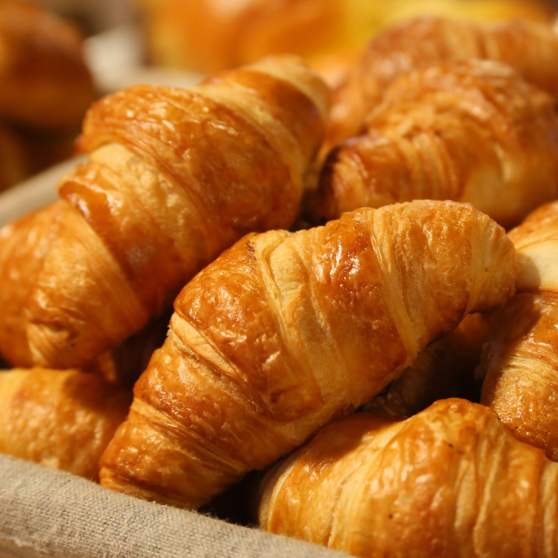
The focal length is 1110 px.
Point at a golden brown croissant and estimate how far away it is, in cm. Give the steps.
Position in the image: (300, 341)
Endpoints: (100, 472), (485, 216)
Size in pixels = sqrt((485 - 100)^2 + (472 - 216)^2) = 462 px
Physical size: about 12.5 cm
Depth = focal length * physical size / size in pixels = 1110 * 12.5 / 462 = 30.0 cm
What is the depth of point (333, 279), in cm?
29.7
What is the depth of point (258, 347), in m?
0.291
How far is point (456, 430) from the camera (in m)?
0.282
